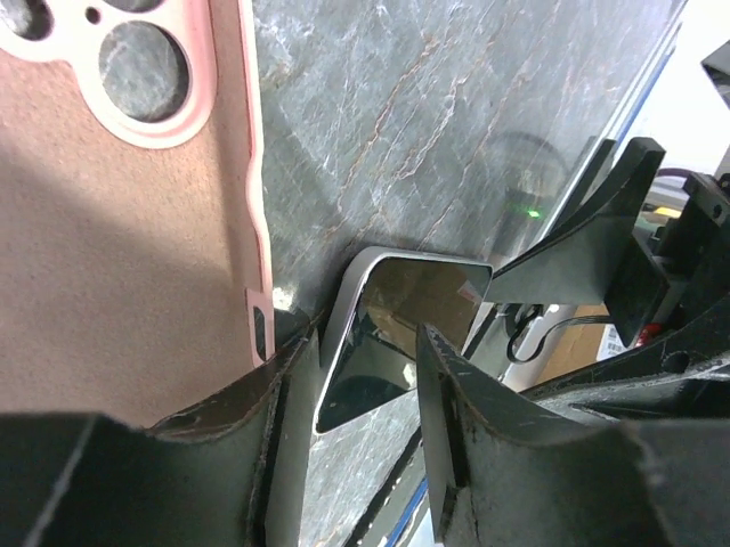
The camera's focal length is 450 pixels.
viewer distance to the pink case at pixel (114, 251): 8.7 cm
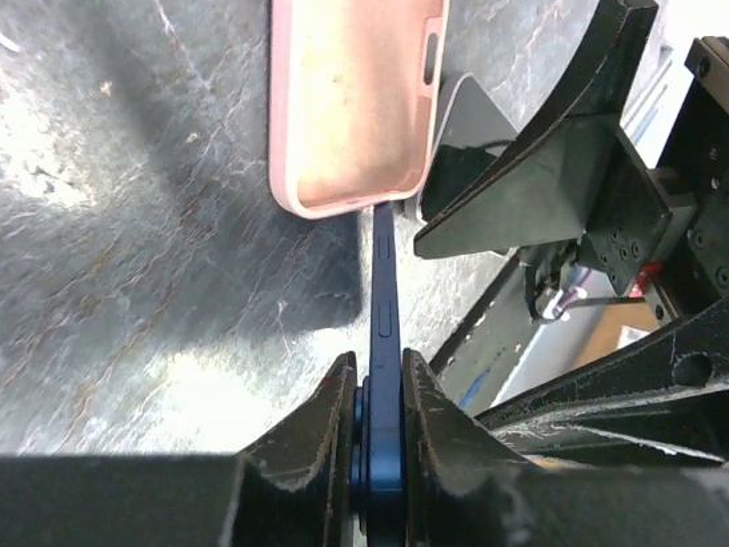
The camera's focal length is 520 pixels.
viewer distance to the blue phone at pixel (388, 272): 16.0 cm
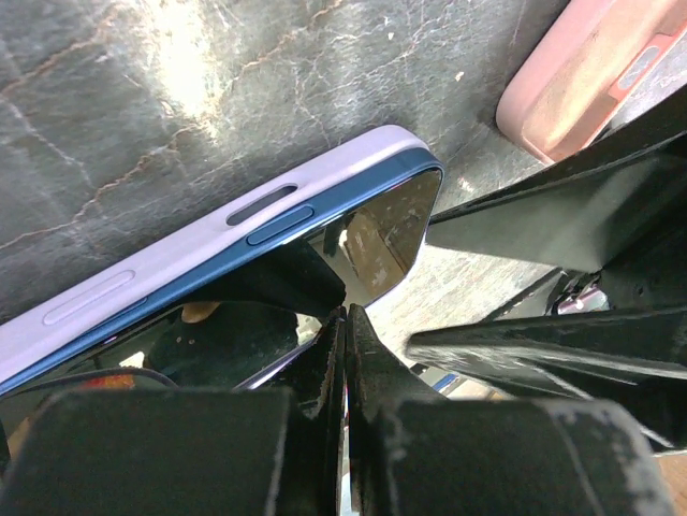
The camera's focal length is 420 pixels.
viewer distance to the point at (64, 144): 7.3 cm
